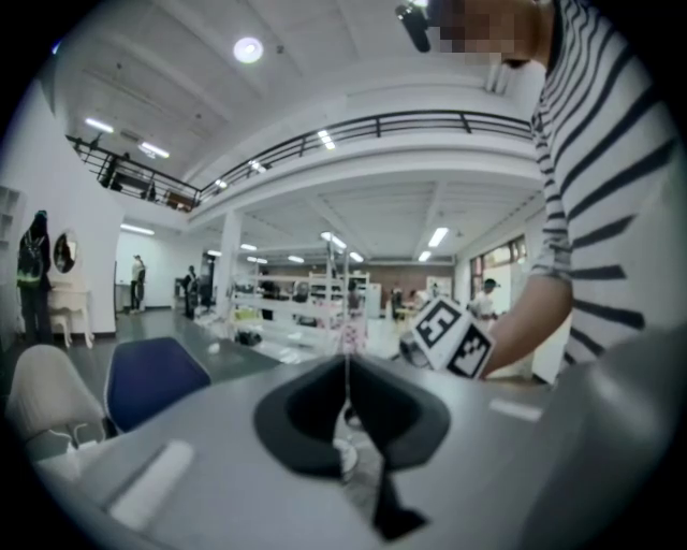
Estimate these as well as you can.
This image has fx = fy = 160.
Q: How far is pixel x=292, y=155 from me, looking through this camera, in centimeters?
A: 228.8 centimeters
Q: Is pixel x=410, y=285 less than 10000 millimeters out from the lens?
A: yes
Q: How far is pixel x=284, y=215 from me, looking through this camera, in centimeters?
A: 337.2 centimeters
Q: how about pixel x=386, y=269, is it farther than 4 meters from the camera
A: yes
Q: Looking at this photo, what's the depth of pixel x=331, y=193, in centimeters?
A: 252.6 centimeters
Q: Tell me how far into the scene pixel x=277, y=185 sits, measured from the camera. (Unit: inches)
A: 82.7 inches
